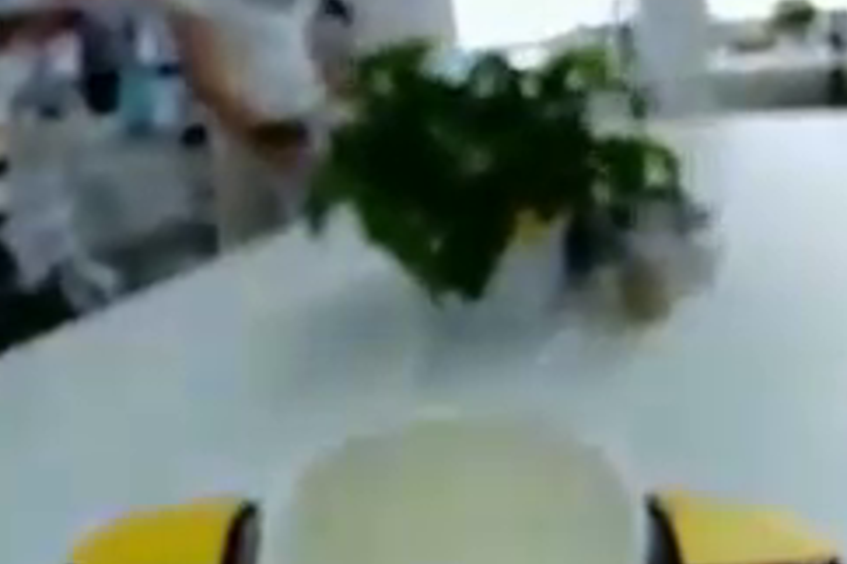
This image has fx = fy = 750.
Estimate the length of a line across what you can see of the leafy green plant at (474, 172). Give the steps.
Actual size ≈ 38.7 cm
Endpoints: (324, 167), (681, 180)
Size in the image = √((681 − 324)² + (180 − 167)²) = 357 px
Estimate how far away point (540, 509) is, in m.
0.104
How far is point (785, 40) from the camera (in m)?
3.834
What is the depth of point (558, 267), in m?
0.811
